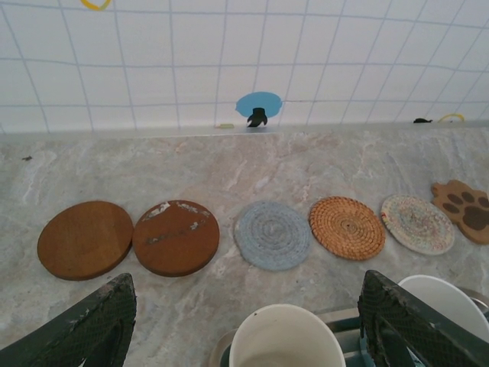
Input: To turn away from the paw-shaped coaster at (x=464, y=204), should the wrist camera pan left or right?
Output: Left.
Input: If the goal is to get the orange coaster at (x=345, y=225) nearer the photo's vertical midline, should I tap its left or right side?
Output: Right.
